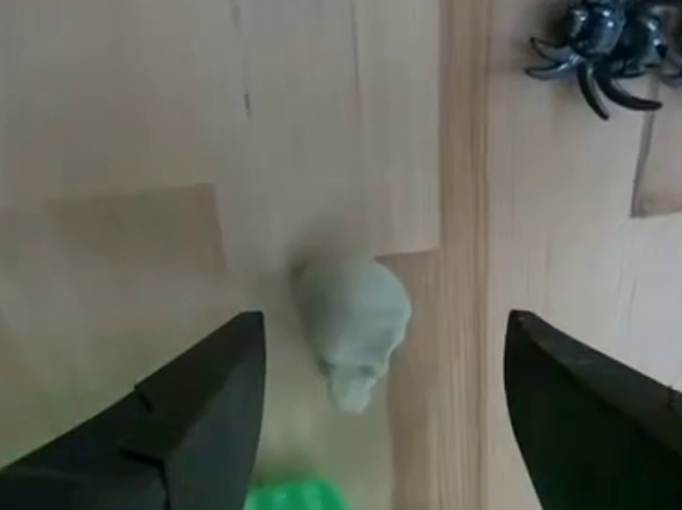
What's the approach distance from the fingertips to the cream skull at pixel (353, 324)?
0.9 cm
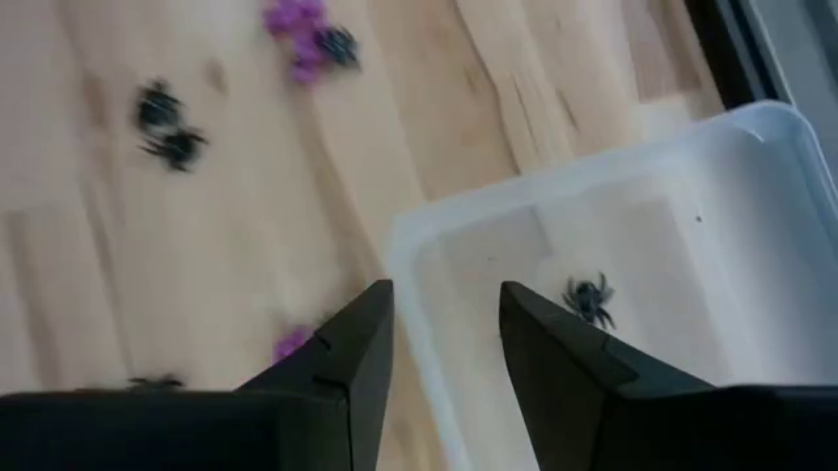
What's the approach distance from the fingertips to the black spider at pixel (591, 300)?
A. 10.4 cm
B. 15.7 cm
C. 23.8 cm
A. 10.4 cm
